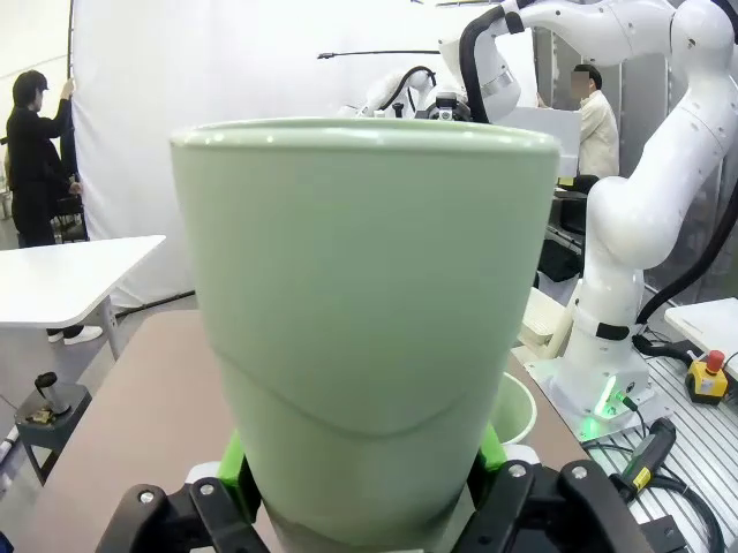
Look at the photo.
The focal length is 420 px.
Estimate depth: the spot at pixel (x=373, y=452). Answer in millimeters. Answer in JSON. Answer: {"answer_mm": 75}
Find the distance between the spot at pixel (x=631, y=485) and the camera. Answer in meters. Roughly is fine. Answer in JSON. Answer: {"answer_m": 0.44}
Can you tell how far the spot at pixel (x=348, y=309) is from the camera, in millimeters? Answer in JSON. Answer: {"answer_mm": 60}
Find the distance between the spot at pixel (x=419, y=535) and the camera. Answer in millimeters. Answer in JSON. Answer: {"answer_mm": 95}
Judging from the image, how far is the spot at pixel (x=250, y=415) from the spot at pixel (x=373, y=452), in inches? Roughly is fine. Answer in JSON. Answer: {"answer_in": 1}
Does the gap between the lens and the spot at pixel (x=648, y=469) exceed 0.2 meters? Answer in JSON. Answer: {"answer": true}
